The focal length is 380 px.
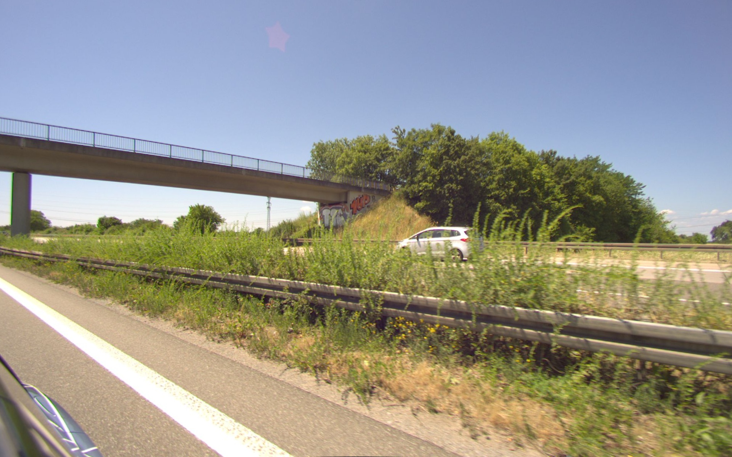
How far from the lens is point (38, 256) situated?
15.3 m

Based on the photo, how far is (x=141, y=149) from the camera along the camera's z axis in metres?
27.6

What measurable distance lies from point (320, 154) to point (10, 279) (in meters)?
52.4

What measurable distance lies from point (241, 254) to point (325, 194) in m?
34.0

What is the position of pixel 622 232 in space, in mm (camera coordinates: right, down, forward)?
(48389, 1035, 70307)

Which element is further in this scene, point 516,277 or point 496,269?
point 496,269

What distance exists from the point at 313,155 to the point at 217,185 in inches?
1143

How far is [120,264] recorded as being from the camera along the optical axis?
10097mm

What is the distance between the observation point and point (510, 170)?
42.0 meters

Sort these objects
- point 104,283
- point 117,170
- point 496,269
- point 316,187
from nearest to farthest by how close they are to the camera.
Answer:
point 496,269 < point 104,283 < point 117,170 < point 316,187

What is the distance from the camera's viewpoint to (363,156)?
5319 cm

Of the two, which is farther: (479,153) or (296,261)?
(479,153)

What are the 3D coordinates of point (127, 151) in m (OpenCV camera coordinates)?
(-16.50, -5.21, 26.97)

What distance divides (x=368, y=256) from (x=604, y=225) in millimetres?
74060

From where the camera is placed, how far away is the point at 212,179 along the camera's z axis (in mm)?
32900

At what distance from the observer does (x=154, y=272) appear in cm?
900

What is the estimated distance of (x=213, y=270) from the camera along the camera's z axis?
8087 millimetres

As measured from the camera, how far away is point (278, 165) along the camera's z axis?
34998mm

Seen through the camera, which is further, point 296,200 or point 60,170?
point 296,200

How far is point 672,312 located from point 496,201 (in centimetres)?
4061

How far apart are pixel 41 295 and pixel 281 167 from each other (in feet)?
88.6

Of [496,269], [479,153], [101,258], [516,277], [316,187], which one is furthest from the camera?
[479,153]

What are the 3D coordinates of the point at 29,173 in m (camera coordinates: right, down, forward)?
(-22.17, -3.53, 25.46)
